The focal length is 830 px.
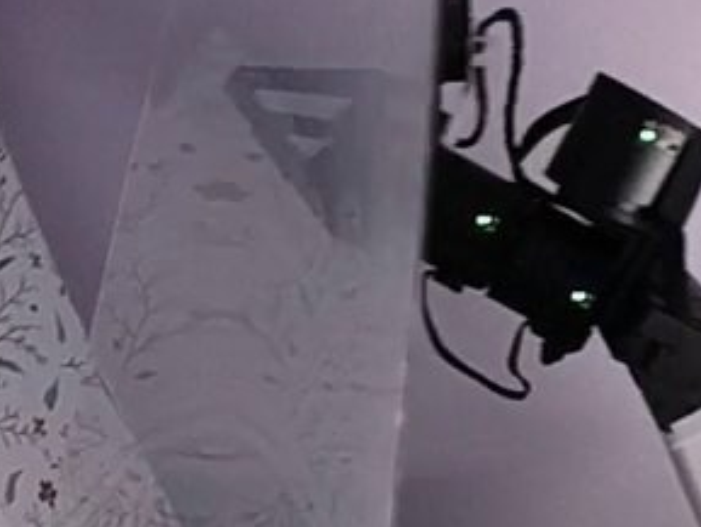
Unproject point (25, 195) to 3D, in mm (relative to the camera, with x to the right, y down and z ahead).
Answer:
(-267, -53, 643)

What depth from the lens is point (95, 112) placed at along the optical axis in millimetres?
636

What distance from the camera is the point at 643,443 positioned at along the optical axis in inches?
26.87

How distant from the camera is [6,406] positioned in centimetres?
49.5

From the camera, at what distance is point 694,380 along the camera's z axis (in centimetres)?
38.6

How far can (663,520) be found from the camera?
701 mm

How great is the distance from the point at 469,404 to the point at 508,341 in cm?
6.5

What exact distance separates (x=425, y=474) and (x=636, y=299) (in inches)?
14.65

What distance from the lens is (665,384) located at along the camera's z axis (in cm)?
39.1

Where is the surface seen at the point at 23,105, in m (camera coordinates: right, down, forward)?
(-0.269, -0.126, 0.634)

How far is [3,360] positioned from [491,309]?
375 mm

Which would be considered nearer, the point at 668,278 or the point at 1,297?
the point at 668,278

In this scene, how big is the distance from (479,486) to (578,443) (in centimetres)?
9.5

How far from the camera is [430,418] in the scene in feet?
2.279

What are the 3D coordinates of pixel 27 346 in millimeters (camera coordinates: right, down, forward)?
(-223, 59, 542)

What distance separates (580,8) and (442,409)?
34.7 centimetres

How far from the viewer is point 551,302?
15.22 inches

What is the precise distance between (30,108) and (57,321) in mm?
180

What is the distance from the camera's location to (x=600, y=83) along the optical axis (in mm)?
369
